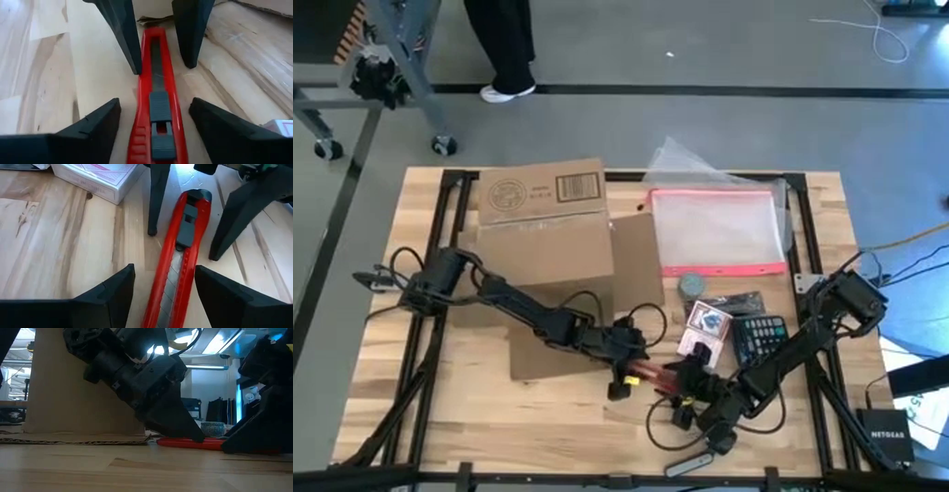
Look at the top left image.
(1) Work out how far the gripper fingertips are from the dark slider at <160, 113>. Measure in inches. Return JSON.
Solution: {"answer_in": 0.8}
